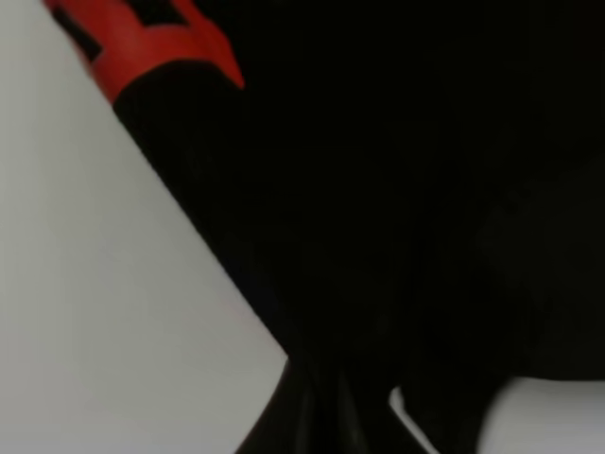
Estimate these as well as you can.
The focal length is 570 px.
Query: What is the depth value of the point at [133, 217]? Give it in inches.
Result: Roughly 9.4 in.
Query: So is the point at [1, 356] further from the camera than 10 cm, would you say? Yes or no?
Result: Yes.
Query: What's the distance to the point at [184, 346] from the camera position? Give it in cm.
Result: 25.8 cm from the camera.
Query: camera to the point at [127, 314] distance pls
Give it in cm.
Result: That's 25.4 cm.
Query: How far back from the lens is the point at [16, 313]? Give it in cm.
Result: About 25.6 cm from the camera.
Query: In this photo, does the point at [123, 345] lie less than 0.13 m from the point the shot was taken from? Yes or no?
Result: No.
